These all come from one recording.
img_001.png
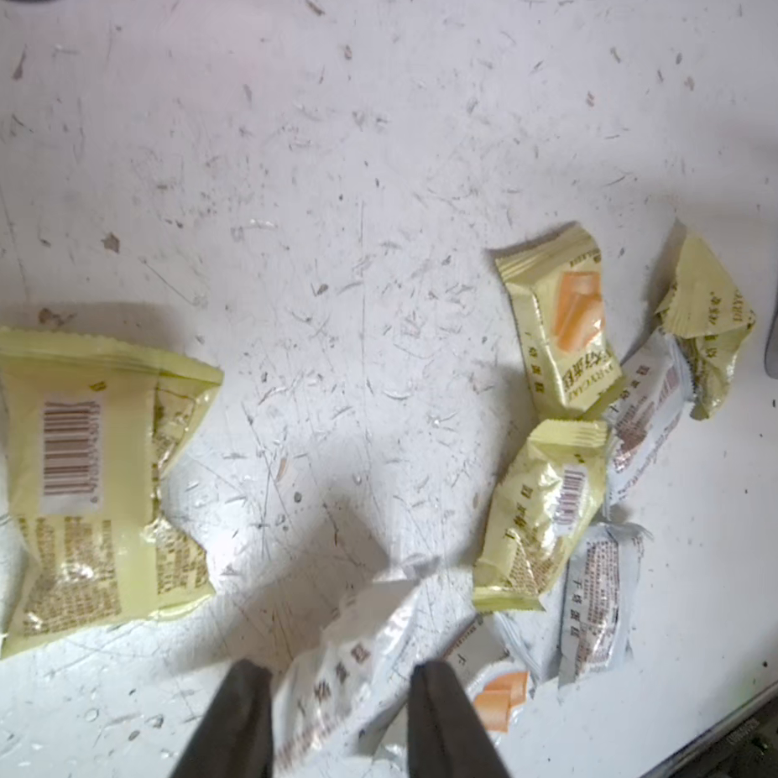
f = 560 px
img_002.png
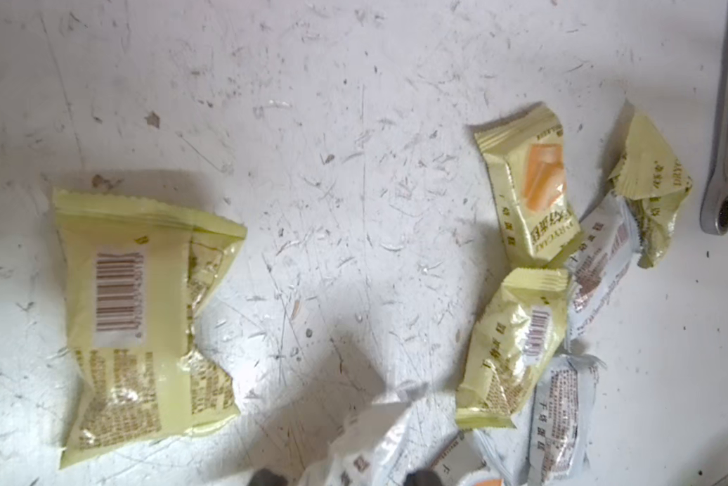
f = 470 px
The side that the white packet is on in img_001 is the right.
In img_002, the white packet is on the right.
